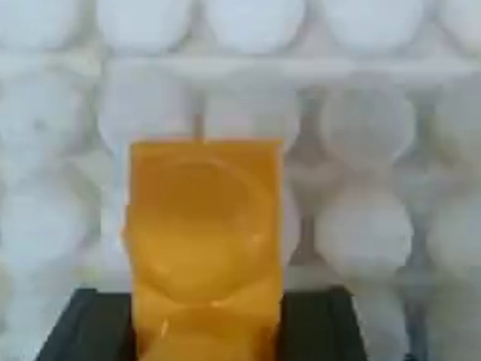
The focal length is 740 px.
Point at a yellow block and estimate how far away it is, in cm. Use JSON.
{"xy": [204, 211], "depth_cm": 12.4}
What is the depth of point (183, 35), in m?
0.205
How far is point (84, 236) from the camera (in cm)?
21.9
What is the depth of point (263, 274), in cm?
12.7
